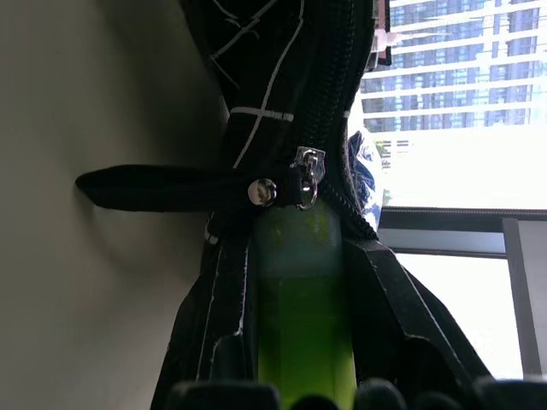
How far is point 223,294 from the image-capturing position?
6.5cm

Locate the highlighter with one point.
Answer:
[301,299]

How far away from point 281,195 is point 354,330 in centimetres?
3.7

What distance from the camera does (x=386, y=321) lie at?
6.3 centimetres

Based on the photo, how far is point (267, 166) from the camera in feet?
0.288

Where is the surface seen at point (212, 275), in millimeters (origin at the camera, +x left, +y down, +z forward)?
(12, 15, 71)

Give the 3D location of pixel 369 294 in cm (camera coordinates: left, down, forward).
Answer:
(-2.1, 1.9, 7.2)

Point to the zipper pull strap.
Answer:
(172, 190)

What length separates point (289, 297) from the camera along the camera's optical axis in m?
0.082

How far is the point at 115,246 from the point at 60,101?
4.4cm

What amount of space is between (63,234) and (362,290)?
79 mm

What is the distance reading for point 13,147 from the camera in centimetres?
7.8

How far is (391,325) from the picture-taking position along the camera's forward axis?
62 millimetres

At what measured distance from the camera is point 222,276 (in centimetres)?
7.0

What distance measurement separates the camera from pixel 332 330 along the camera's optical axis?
0.267 feet

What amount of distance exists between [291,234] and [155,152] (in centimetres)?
6.8
